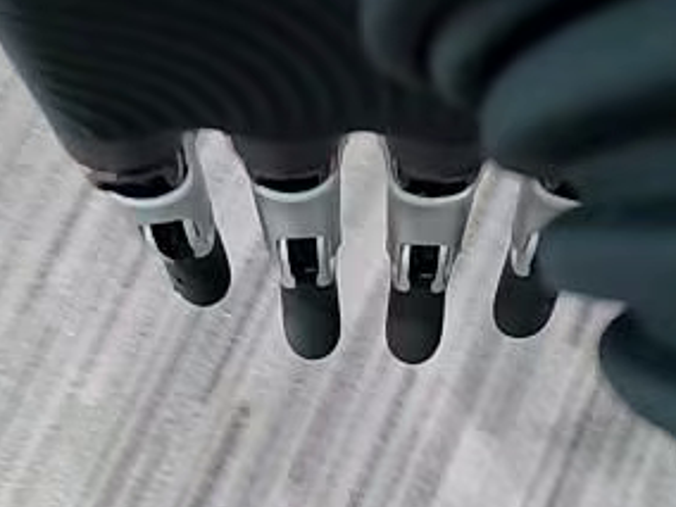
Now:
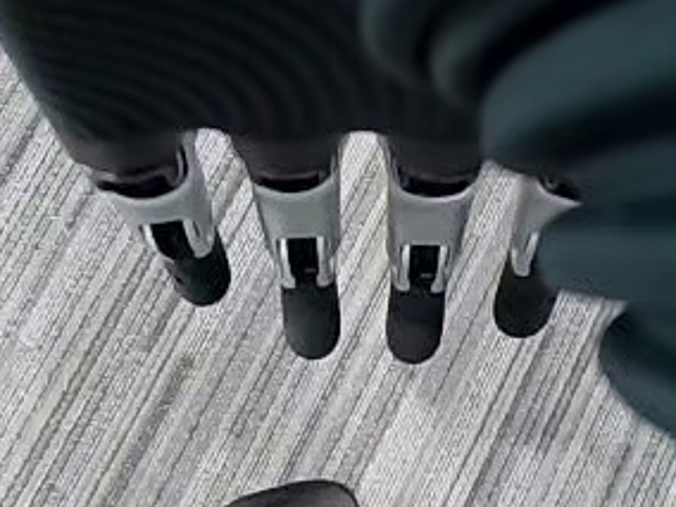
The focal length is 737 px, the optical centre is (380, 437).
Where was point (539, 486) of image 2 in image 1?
out of view
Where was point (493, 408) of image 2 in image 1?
[555, 434]
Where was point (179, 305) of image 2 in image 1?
[233, 355]
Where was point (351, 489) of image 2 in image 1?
out of view
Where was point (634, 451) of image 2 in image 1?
out of view
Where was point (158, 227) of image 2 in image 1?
on the gripper
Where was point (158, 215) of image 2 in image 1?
on the gripper
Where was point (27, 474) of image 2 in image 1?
out of view
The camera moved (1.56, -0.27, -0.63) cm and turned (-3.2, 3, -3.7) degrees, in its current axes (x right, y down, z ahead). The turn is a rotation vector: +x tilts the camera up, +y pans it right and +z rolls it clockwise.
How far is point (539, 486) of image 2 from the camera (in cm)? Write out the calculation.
Same point in image 1: out of view, so can't triangulate
Depth ≈ 54.5 cm
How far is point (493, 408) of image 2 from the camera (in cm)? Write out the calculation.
Same point in image 1: (555, 434)
Lens distortion: small
With the camera's turn undone = (555, 434) rotated by (3.2, -3, 3.7) degrees = (516, 403)
Disparity in x = 516 - 493 = 23 px
Pixels from centre = 516 - 380 = 136 px
Depth = (focal length × move right - pixels from centre × move ahead) / disparity = (737 × 1.56 - 136 × (-0.63)) / 23 = (1149.72 - (-85.68)) / 23 = 1235.4 / 23 = 53.7 cm
